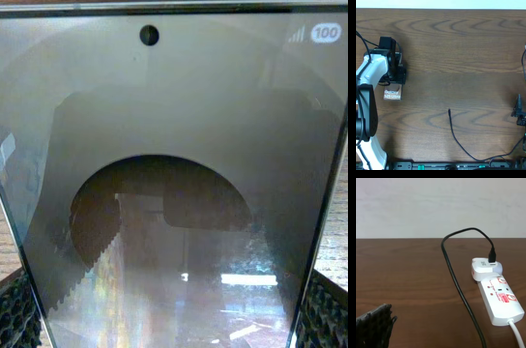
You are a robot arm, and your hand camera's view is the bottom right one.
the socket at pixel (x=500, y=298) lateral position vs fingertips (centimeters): 7.2 to the right
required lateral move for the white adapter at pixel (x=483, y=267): right
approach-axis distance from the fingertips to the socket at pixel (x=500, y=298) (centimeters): 17.6
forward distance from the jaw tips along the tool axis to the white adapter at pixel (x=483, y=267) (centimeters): 23.5
